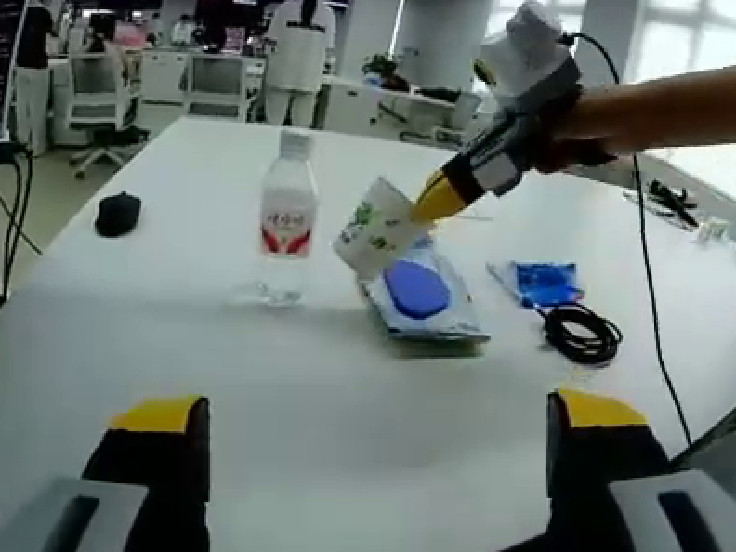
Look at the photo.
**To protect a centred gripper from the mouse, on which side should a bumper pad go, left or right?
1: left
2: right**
1

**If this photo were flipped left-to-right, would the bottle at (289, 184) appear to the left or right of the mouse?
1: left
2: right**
1

